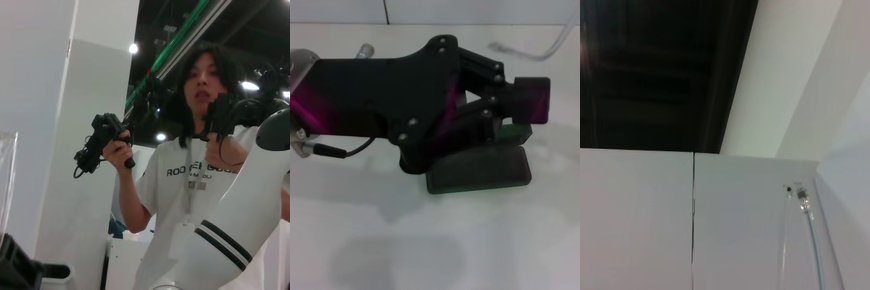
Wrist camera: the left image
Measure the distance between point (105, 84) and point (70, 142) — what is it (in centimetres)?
40.3

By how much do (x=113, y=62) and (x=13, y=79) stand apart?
1.400m

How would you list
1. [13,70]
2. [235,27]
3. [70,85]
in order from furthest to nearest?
[235,27], [70,85], [13,70]

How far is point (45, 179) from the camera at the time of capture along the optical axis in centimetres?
75.2

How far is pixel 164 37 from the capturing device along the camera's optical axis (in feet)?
21.270

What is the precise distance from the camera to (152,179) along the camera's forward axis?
3.940 feet

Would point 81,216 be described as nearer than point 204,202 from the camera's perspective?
No

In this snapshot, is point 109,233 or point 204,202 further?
point 109,233

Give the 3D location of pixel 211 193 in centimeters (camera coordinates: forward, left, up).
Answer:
(105.1, -18.8, -13.6)

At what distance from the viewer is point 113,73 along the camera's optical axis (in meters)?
2.102

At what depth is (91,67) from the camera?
2.063 m

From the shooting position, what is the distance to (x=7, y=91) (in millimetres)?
753

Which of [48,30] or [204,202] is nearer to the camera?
[48,30]

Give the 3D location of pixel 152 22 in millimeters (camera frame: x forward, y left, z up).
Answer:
(6185, -123, 2041)

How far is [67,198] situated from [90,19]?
41.50 inches

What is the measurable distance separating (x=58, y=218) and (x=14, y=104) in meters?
1.123

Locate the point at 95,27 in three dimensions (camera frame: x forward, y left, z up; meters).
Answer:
(2.140, 0.286, 0.684)

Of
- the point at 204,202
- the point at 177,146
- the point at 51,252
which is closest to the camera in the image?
the point at 204,202

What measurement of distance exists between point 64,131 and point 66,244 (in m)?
0.574

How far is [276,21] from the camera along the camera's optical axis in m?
5.338

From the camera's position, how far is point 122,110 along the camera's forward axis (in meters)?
2.070

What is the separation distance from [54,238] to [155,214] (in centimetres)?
76.3

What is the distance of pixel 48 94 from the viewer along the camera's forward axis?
78.4 cm
